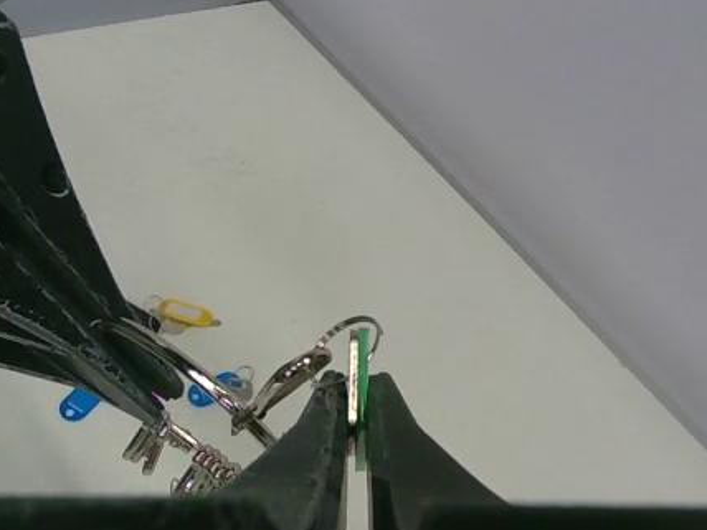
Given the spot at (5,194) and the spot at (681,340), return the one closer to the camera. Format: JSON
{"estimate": "spot at (5,194)"}
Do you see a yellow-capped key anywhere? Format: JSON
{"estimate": true}
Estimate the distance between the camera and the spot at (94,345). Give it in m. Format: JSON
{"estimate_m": 0.184}
